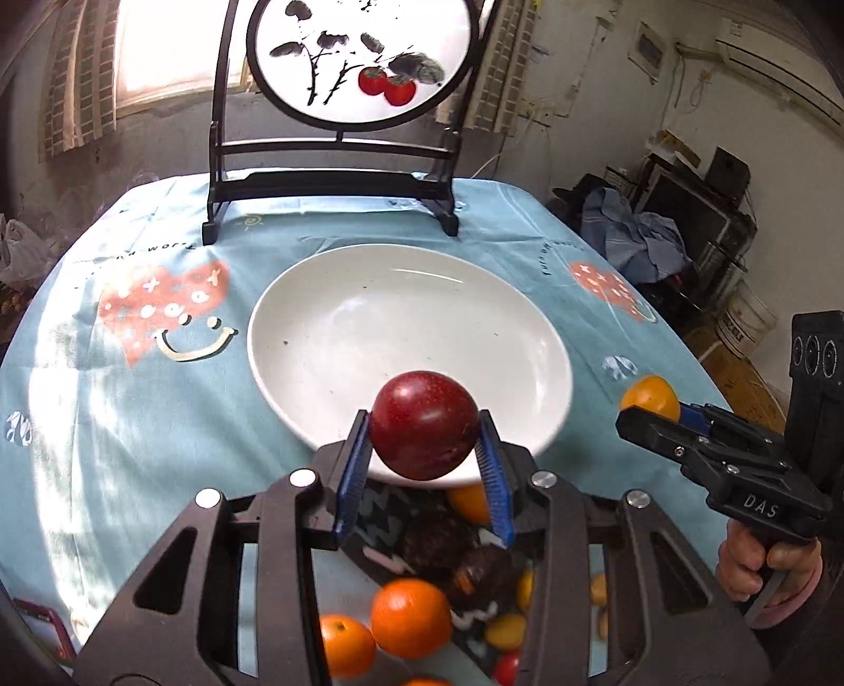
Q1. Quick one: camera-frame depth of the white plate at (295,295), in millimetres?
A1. 263

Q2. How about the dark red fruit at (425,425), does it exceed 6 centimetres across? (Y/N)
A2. N.

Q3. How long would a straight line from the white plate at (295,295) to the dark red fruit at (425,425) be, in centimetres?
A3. 21.0

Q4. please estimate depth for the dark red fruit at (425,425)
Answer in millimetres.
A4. 95

